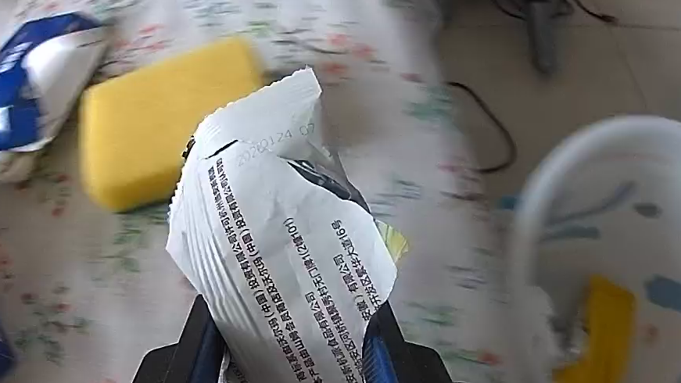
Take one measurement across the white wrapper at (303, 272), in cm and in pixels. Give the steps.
True size ≈ 4.2 cm
Edge pixels: (207, 300), (387, 249)
Size in the image = √((387 - 207)² + (300 - 249)²) = 187 px
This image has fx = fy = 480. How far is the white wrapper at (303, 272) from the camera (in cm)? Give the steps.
Distance = focal length × true size / size in the image = 480 × 4.2 / 187 = 10.8 cm
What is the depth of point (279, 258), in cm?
10.5
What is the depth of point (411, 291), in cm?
18.3
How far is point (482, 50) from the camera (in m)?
0.622
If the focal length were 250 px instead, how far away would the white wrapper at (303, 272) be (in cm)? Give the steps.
Distance = focal length × true size / size in the image = 250 × 4.2 / 187 = 5.6 cm
